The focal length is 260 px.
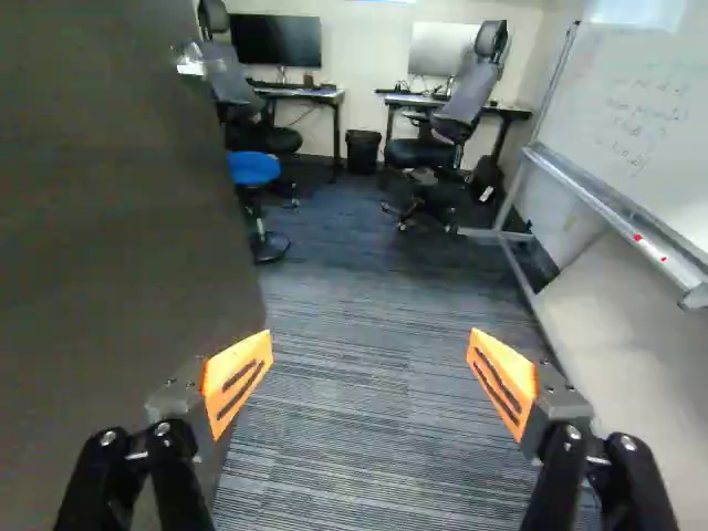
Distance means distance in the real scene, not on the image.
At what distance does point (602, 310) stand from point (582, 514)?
72.4cm

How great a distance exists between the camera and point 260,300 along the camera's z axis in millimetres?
1216

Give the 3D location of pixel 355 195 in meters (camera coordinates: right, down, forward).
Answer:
(-0.075, -0.766, 2.483)

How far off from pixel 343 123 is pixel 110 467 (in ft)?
10.77

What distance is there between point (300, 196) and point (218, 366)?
244.0 cm

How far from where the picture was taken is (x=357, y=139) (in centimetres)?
271.7

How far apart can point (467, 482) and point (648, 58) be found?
1510 millimetres

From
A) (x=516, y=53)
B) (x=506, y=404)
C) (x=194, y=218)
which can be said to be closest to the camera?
(x=506, y=404)

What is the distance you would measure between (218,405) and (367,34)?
3171mm

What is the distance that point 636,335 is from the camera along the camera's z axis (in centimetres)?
89.9

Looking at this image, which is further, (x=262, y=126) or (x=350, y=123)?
(x=350, y=123)

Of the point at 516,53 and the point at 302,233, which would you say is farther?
the point at 516,53

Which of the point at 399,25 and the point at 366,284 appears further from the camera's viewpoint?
the point at 399,25

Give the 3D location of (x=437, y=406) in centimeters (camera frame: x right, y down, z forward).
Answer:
(28.6, 50.4, 101.7)

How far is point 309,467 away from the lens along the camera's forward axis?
847 mm

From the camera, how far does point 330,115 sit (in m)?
2.83

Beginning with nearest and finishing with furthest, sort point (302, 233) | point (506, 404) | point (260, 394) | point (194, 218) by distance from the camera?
point (506, 404) < point (194, 218) < point (260, 394) < point (302, 233)

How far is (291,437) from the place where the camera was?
0.91m

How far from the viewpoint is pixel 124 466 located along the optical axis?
0.323 feet

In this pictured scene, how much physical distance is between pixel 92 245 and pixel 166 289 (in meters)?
0.19

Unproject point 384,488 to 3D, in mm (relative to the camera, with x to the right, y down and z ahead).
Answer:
(65, 662, 815)

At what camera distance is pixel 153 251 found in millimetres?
524

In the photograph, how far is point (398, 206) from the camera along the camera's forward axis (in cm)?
234.4
